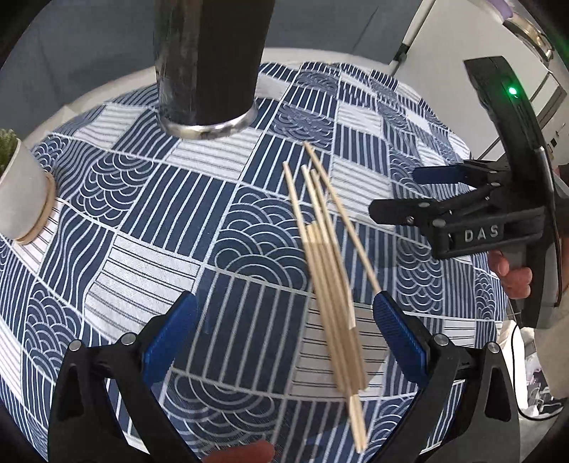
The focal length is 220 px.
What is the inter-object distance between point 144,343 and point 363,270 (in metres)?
0.156

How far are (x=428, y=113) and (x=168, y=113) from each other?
0.552 m

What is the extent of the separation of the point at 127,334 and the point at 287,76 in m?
0.374

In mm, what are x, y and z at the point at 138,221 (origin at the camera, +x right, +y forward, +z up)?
(-108, 138, 8)

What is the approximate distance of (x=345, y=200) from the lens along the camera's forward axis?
0.633 feet

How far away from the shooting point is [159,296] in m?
0.121

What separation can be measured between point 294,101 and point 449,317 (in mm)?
316

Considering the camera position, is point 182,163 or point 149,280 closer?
point 149,280

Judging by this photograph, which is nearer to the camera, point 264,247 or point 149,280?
point 149,280

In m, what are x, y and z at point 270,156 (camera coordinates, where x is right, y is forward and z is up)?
(-0.012, 0.195, 0.070)

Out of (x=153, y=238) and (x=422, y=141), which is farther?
(x=422, y=141)

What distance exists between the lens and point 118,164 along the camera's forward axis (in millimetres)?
153

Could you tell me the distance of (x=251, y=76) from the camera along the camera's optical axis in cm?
16.6

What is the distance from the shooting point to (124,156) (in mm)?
159

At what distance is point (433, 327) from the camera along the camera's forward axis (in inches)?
6.15

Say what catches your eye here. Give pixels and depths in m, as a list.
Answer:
- blue patterned tablecloth (142,221): 0.139 m

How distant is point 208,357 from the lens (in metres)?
0.112

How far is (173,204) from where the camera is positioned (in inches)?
5.95
